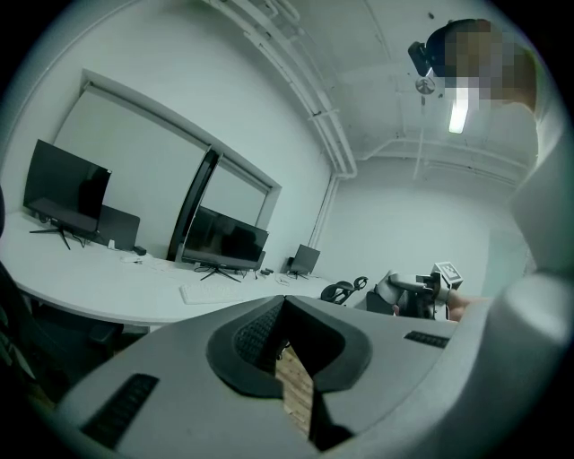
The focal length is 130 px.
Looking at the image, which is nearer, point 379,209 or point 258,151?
point 258,151

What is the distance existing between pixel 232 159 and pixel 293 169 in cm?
75.7

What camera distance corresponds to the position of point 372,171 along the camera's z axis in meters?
2.194

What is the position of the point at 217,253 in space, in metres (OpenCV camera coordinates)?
(-0.462, 0.164, 0.875)

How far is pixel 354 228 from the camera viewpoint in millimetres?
2165

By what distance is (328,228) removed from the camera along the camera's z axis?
7.959ft

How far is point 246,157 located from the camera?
1.107 m

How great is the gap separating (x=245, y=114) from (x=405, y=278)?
1505 millimetres

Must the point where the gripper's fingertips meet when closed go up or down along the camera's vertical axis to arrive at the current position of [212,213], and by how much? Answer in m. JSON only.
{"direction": "up", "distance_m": 0.152}

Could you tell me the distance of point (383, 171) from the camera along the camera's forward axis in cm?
207.3

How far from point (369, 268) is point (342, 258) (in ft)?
1.569

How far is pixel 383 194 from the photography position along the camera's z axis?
6.563ft

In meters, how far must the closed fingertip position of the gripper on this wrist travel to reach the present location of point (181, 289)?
0.749

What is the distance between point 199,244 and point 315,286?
1.436 meters

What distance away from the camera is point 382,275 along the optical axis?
5.703 feet

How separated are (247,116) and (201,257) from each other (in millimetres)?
1255

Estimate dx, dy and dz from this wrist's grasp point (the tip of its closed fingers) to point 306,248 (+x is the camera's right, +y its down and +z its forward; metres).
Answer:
(0.278, 0.198, 1.630)

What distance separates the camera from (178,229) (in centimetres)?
100.9

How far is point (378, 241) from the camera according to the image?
1.898 meters

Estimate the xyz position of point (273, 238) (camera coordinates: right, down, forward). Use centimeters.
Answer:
(-13.2, 9.9, 157.8)

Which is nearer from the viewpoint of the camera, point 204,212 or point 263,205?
point 204,212

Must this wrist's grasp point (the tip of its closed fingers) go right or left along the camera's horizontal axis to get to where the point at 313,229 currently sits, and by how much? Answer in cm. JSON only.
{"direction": "right", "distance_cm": 49.2}

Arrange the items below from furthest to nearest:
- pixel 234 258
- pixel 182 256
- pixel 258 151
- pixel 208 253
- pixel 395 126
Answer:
pixel 395 126
pixel 258 151
pixel 234 258
pixel 208 253
pixel 182 256

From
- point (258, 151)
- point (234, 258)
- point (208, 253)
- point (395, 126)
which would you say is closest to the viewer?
point (208, 253)

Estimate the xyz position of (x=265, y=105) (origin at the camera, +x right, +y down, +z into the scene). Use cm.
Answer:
(-18.9, -127.8, 109.4)

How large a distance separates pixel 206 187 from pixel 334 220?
6.871ft

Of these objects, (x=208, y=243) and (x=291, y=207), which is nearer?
(x=208, y=243)
